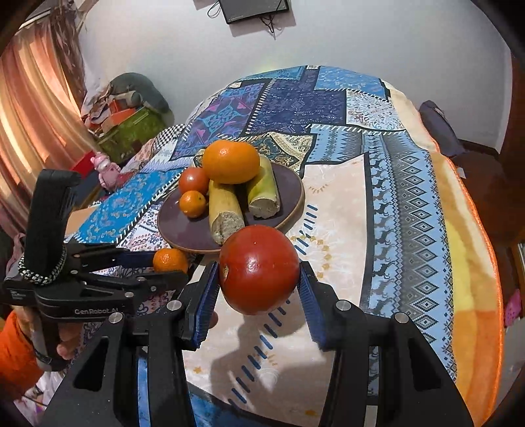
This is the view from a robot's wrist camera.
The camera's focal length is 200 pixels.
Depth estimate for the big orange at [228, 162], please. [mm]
Roughly 208 millimetres from the viewpoint.
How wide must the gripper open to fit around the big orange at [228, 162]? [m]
Looks like 0.047 metres.
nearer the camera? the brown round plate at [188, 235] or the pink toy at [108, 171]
It's the brown round plate.
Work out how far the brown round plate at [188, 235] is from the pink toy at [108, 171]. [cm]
approx 92.8 centimetres
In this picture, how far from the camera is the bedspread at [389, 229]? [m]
Roughly 0.157 metres from the viewpoint.
